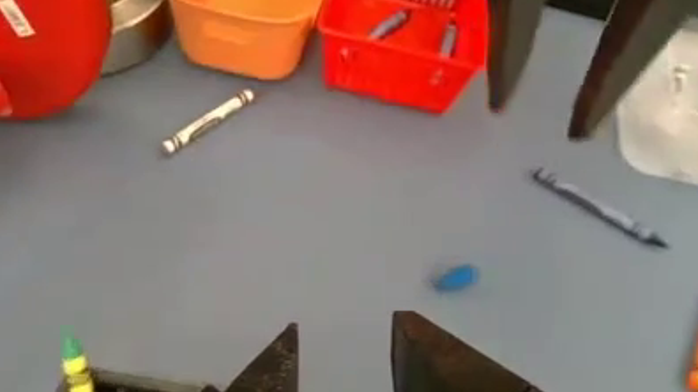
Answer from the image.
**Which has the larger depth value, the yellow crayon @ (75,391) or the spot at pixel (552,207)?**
The farther one is the spot at pixel (552,207).

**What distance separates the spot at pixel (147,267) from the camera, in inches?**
Depth: 12.0 in.

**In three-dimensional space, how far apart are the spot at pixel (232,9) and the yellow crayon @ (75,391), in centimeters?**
It comes to 32.7 cm.

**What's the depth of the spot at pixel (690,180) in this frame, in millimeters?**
Roughly 424 mm from the viewpoint.

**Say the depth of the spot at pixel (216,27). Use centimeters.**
About 36.8 cm.

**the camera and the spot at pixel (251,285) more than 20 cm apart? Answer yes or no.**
yes

